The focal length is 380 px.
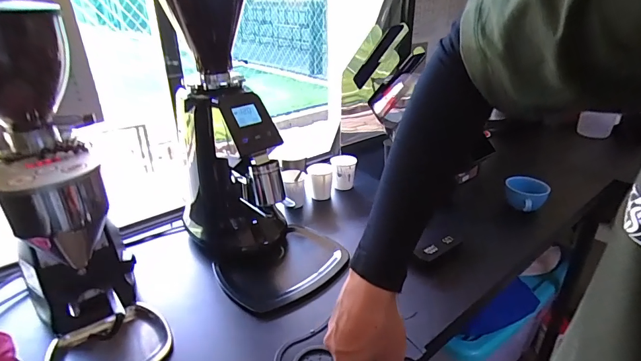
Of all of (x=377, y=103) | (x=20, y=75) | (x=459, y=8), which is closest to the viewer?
(x=20, y=75)

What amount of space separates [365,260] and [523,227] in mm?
670

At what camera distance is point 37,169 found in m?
0.471

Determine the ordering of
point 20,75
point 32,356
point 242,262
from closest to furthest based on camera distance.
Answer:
1. point 20,75
2. point 32,356
3. point 242,262

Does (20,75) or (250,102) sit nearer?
(20,75)

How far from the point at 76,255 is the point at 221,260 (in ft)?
0.987

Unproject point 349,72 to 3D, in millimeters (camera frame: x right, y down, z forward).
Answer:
(80, -302, 1064)

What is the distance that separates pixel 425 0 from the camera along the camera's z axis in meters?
1.384

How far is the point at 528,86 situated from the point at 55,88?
578 mm

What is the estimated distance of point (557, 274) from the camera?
1417 millimetres

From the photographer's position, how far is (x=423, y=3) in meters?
1.375

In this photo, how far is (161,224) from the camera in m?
0.874

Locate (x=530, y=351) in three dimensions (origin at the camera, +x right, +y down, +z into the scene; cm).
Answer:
(87.7, 71.2, 158.5)

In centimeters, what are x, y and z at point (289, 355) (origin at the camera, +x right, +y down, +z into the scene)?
(-4.6, 25.8, 56.2)

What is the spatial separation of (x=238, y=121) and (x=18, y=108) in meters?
0.302

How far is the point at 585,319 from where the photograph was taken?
0.308 m

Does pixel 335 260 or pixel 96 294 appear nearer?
pixel 96 294

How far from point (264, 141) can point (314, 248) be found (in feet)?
0.931

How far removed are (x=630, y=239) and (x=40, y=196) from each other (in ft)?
1.825

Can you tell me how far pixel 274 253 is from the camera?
0.806 metres

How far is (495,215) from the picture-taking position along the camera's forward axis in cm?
91.9

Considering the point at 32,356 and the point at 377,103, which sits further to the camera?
the point at 377,103

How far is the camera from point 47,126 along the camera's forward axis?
542 mm
